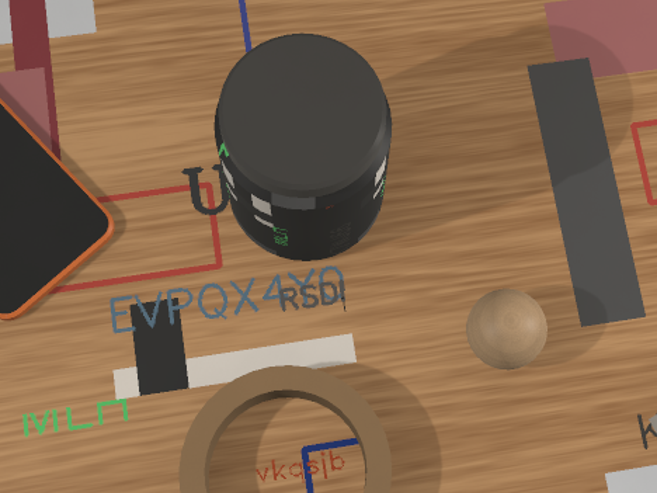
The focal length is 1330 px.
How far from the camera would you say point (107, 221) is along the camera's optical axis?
67.6 cm

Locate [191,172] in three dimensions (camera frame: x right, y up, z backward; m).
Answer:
(-0.071, 0.039, -0.692)

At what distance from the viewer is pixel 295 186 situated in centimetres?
57.0

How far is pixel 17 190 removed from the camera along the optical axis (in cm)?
68.1

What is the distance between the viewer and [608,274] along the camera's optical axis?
2.223ft

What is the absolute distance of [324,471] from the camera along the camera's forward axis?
2.137 feet

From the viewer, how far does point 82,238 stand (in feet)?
2.212

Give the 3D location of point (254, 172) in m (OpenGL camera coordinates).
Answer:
(-0.032, 0.032, -0.572)

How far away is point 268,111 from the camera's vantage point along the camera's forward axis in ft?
1.898

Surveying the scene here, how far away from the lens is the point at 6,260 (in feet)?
2.201

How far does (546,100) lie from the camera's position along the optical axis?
0.703 meters

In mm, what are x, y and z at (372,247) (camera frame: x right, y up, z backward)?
(23, -1, -681)
